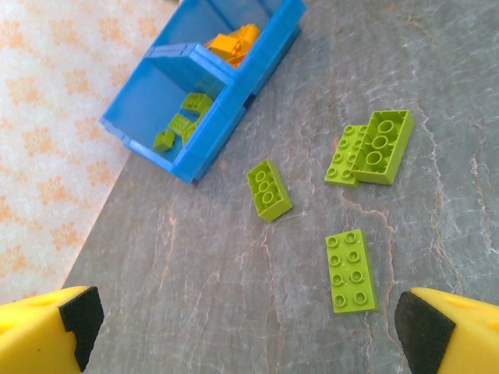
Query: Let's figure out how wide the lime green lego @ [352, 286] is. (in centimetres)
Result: 3.1 cm
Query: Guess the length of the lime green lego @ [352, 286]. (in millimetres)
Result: 62 mm
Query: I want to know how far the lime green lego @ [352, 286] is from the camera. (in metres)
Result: 0.235 m
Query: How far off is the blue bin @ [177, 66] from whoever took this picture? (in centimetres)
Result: 47.6 cm
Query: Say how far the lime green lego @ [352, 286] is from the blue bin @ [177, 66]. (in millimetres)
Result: 405 mm
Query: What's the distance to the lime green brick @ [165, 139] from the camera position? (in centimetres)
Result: 54.5 cm
